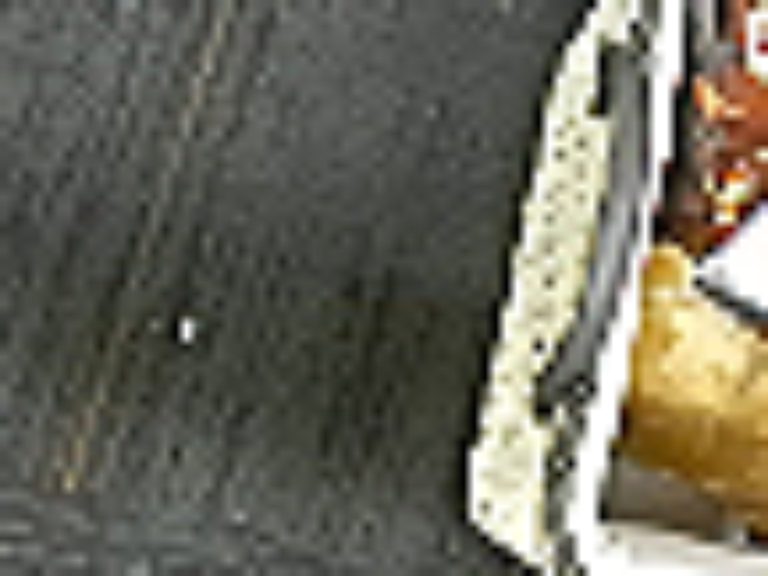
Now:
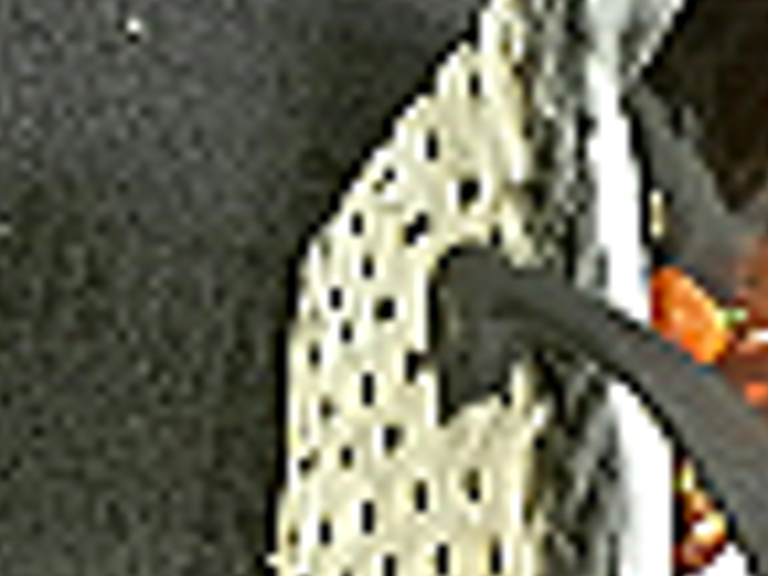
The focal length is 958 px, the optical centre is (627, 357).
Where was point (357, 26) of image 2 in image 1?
hidden
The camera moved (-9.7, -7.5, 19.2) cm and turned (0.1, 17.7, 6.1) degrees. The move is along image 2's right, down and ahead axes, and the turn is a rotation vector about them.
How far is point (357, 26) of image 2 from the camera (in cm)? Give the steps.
Same point in image 1: hidden, so can't triangulate
Depth ~ 32.7 cm
